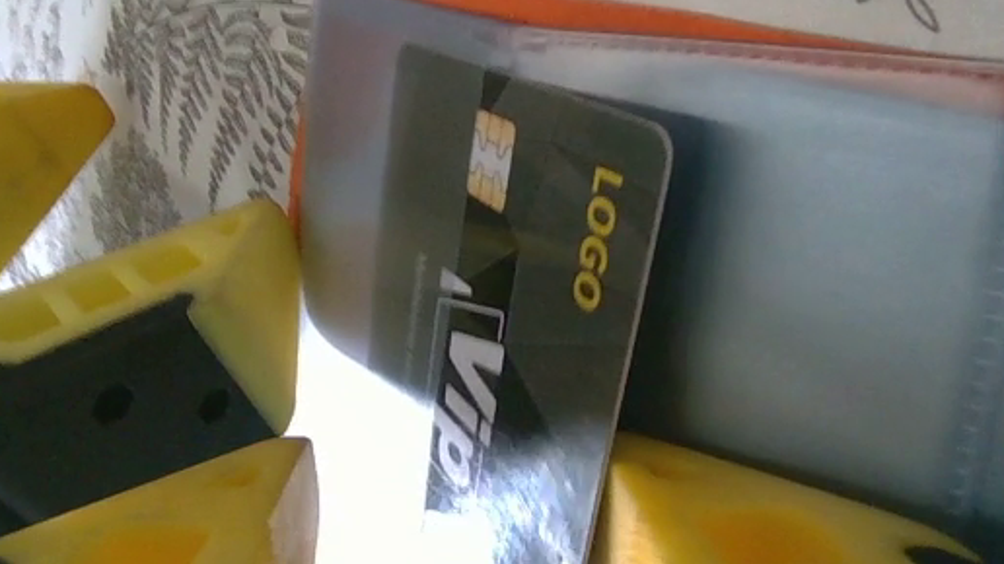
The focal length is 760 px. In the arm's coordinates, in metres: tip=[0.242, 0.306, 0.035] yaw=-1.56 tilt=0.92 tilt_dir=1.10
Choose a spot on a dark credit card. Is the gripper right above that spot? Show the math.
Dark credit card: at (536, 242)
Spot straight below the gripper: (495, 454)
Error right in the image ≈ 0.006 m
Error up in the image ≈ 0.028 m
Image right, in the arm's axes = (cos(yaw), sin(yaw)) = (cos(-1.56), sin(-1.56)) = (0.011, -1.000)
Image up, in the arm's axes = (-sin(yaw), cos(yaw)) = (1.000, 0.011)
Move = error right · image right + error up · image up = 0.006 · (0.011, -1.000) + 0.028 · (1.000, 0.011) = (0.028, -0.006) m
New position = tip + move = (0.242, 0.306) + (0.028, -0.006) = (0.270, 0.300) m
Distance to move = √(0.028² + (-0.006)²) = 0.029 m
Lined up (within 0.02 m)? 0.029 ≥ 0.02, so no
